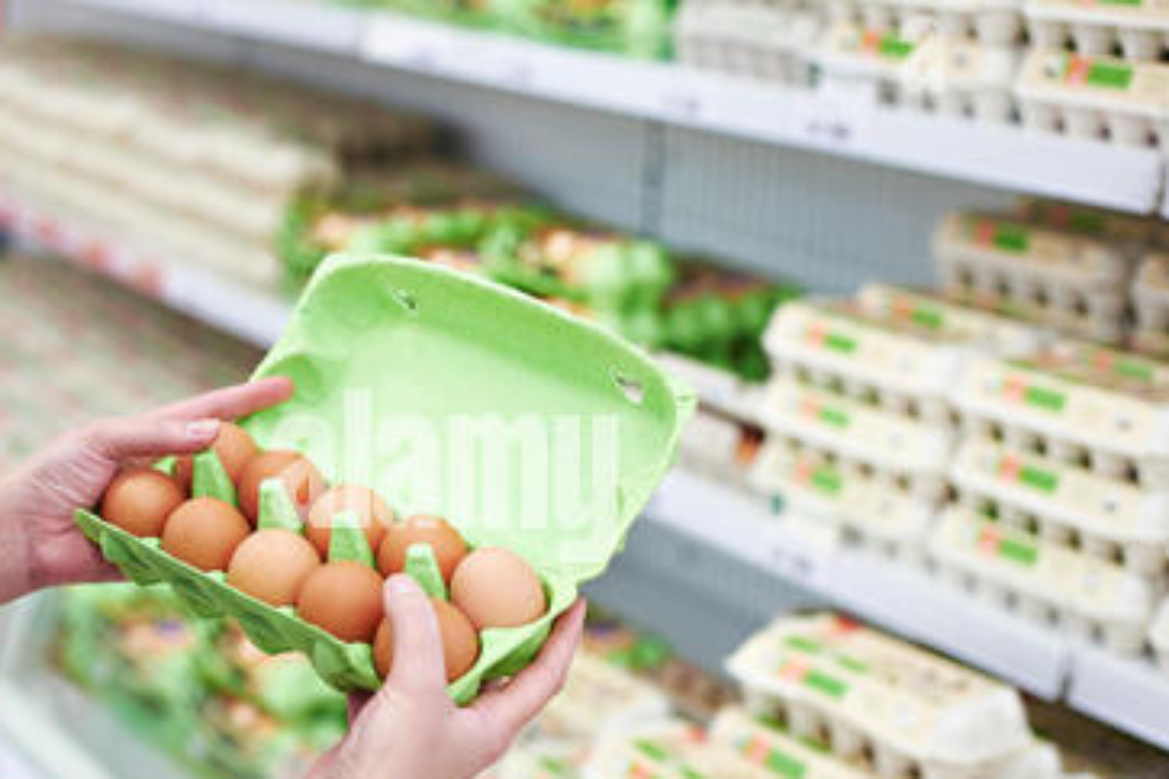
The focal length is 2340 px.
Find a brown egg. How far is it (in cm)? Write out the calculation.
Position in the image: (449, 642)
Edges: (371, 648), (478, 638)
Apparent size = √((478 - 371)² + (648 - 638)²) = 107 px
True size ≈ 4.9 cm
Depth = focal length · true size / apparent size = 2340 · 4.9 / 107 = 107.2 cm
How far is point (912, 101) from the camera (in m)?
1.348
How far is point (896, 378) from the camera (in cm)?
136.5
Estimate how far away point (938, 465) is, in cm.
136.0
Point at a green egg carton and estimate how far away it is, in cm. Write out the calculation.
Position in the image: (407, 423)
Edges: (85, 532), (677, 384)
Apparent size = √((677 - 85)² + (532 - 384)²) = 610 px
True size ≈ 31.6 cm
Depth = focal length · true size / apparent size = 2340 · 31.6 / 610 = 121.2 cm
